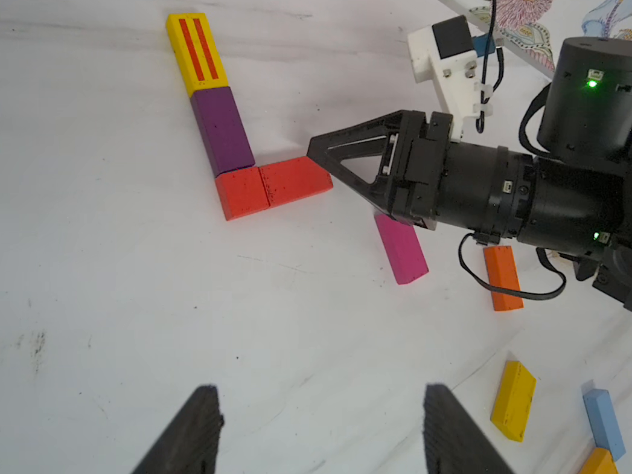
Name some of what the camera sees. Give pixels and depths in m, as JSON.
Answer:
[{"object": "red corner block", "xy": [244, 194], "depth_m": 0.288}, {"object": "light blue block", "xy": [603, 423], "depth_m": 0.457}]

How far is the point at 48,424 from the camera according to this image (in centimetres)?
23.1

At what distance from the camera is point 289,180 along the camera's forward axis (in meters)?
0.309

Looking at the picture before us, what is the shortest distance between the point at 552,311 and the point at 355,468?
29.6cm

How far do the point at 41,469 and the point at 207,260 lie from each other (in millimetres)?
130

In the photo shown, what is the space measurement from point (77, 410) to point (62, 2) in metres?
0.239

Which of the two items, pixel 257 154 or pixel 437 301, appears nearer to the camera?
pixel 257 154

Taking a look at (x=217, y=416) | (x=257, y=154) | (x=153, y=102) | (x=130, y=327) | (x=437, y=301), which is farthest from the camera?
(x=437, y=301)

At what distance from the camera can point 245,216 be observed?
0.303m

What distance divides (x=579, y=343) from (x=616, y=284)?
0.329 m

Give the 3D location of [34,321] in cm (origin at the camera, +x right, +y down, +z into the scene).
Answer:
(-15.4, 4.2, 23.3)

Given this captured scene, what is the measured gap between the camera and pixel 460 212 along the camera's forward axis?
25.4 centimetres

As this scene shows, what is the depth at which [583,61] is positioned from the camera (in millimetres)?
192

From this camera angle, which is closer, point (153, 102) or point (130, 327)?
point (130, 327)

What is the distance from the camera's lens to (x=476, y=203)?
247 millimetres

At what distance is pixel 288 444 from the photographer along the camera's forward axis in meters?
0.296

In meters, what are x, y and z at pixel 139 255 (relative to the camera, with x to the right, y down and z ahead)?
(-0.112, 0.009, 0.263)

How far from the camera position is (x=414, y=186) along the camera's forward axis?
0.834ft
